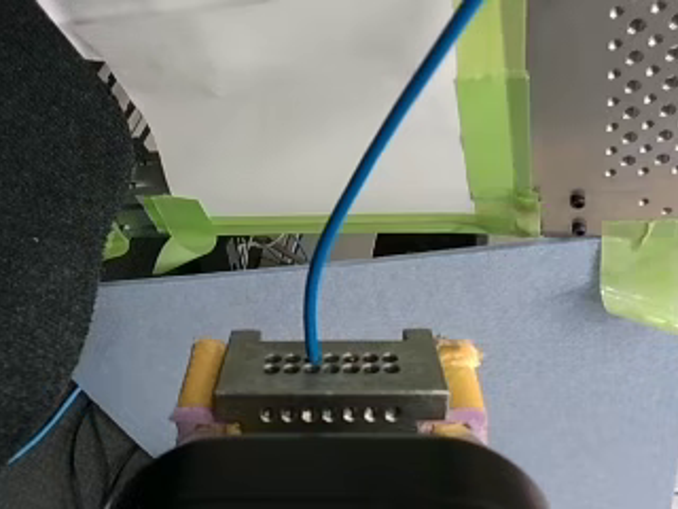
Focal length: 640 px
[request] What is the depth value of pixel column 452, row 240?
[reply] 20.5 inches
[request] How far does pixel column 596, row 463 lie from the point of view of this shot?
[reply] 25.4 inches
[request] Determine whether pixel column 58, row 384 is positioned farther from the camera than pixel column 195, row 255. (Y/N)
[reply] N
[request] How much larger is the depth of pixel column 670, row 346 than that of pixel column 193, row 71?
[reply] 4.3 inches
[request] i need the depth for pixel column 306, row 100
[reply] 16.6 inches
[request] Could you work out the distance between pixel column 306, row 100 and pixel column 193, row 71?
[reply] 3.2 inches
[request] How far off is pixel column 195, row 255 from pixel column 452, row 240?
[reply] 9.4 inches
